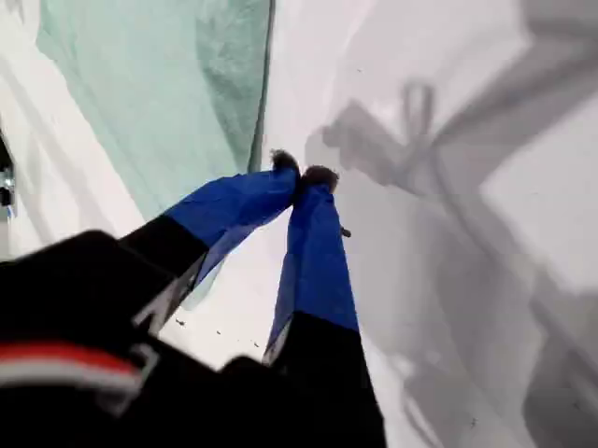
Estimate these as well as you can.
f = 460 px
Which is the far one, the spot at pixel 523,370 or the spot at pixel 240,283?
spot at pixel 240,283
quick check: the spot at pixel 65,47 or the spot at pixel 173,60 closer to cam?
spot at pixel 173,60
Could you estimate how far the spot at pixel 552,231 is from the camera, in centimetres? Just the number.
13.6
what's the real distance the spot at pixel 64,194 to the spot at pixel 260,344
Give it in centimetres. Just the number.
27.5
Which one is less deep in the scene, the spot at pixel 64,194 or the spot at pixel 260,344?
spot at pixel 260,344
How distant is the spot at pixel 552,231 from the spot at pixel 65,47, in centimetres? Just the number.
35.6
